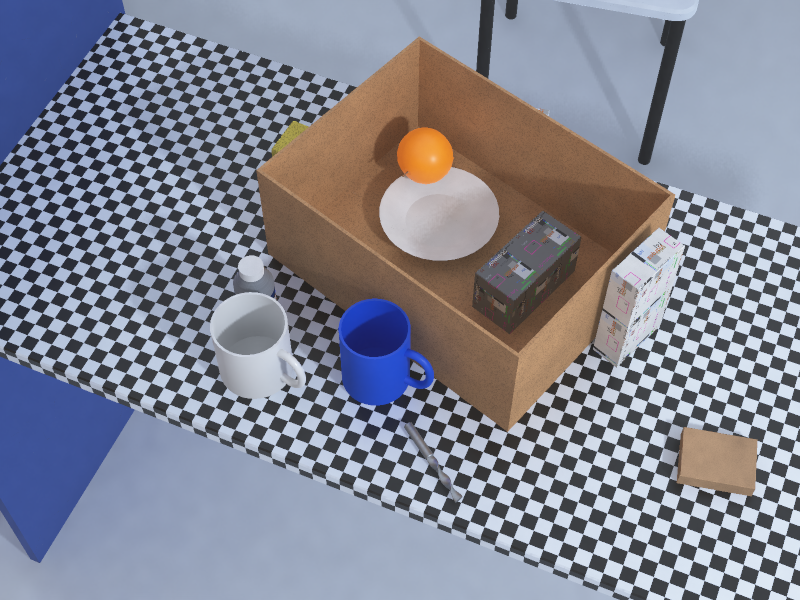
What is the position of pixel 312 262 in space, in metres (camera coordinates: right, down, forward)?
(-0.109, -0.047, 1.577)

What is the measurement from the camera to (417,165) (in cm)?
163.8

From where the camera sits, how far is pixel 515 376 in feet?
4.598

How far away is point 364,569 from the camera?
2.287 m

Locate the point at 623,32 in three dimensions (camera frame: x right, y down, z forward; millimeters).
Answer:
(541, -647, 3054)

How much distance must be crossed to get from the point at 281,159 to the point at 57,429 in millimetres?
875

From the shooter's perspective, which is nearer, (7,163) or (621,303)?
(621,303)

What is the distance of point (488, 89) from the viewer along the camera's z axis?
160.6cm

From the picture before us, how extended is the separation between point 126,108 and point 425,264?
50.4 cm

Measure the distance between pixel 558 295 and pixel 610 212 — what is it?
12.4cm

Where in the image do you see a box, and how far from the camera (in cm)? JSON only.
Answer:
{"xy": [525, 271], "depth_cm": 154.4}

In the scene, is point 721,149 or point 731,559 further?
point 721,149

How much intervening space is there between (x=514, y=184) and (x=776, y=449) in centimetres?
49.0

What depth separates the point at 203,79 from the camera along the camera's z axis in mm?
1830

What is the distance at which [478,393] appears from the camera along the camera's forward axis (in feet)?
4.904

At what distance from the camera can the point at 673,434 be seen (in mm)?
1507

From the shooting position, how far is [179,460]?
240.9 centimetres

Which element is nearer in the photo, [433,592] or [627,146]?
[433,592]
